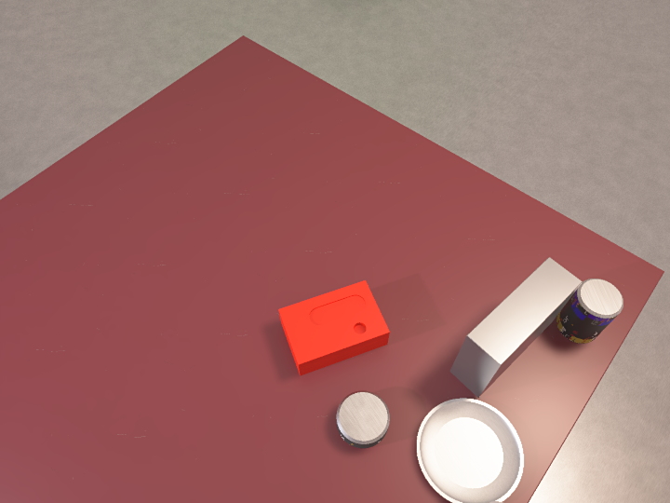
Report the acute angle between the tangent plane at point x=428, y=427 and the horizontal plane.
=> About 21 degrees.
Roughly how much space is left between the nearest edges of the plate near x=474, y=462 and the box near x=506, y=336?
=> About 0.3 inches.
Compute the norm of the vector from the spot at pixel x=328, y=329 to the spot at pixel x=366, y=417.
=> About 6.2 inches.
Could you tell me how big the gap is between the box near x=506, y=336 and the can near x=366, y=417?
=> About 5.2 inches.
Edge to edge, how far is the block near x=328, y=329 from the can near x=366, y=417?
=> About 2.7 inches.
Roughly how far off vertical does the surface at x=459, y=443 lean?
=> About 90 degrees.
